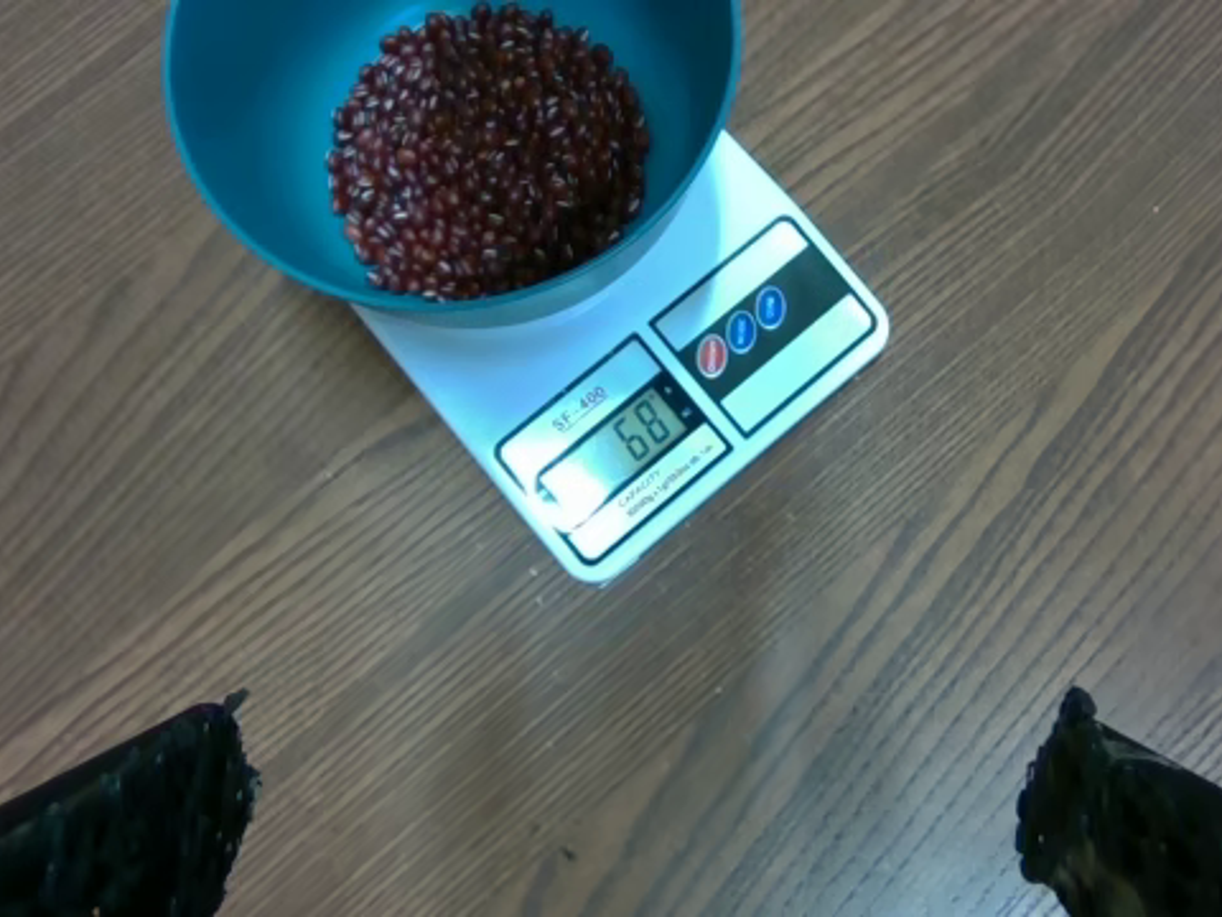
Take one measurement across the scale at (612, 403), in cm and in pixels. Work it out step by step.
True size: about 15.2 cm
Edge pixels: (472, 455), (787, 197)
Apparent size = sqrt((787 - 472)^2 + (455 - 197)^2) = 407 px
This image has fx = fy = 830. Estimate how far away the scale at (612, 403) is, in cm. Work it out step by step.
Depth = focal length * true size / apparent size = 830 * 15.2 / 407 = 31.0 cm
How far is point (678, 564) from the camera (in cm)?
30.7
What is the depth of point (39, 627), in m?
0.306
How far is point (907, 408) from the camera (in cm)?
31.7
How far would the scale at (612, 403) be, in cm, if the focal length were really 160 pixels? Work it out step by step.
Depth = focal length * true size / apparent size = 160 * 15.2 / 407 = 6.0 cm
